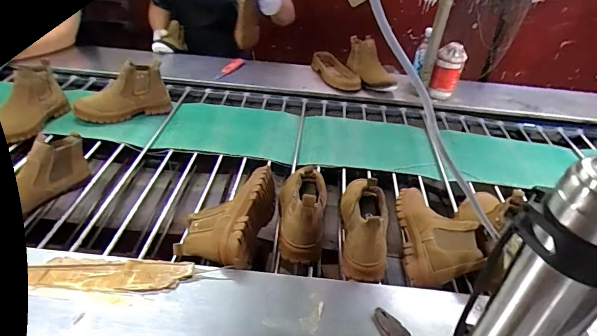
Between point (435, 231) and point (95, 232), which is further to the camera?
point (95, 232)

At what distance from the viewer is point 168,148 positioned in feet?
3.82

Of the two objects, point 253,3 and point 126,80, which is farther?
point 253,3

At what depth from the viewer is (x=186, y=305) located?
0.71 m

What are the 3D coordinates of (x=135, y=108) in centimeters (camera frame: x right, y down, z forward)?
(-50.3, -18.5, 125.3)

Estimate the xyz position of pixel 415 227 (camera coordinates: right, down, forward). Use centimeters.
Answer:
(26.7, 13.6, 92.5)

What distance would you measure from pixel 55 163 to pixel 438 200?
4.697 ft

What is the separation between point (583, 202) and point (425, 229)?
48.0 centimetres

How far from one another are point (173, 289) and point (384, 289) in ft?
1.29

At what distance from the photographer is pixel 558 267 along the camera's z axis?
460 mm

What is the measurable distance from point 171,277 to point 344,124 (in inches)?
31.19

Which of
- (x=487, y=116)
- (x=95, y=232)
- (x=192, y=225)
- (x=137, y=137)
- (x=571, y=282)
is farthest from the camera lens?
(x=487, y=116)

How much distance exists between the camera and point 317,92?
4.748ft

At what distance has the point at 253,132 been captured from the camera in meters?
1.25

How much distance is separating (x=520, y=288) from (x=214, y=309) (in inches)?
18.86

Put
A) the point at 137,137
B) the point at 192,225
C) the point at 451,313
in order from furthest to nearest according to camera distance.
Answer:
1. the point at 137,137
2. the point at 192,225
3. the point at 451,313

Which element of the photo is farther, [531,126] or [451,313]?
[531,126]

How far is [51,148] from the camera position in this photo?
0.91 m

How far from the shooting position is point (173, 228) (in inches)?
54.92

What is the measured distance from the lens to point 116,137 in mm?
1152

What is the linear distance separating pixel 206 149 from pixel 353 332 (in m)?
0.66

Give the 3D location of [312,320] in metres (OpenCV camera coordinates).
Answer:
(0.025, 0.266, 0.706)

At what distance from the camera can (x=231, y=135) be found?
1234 mm
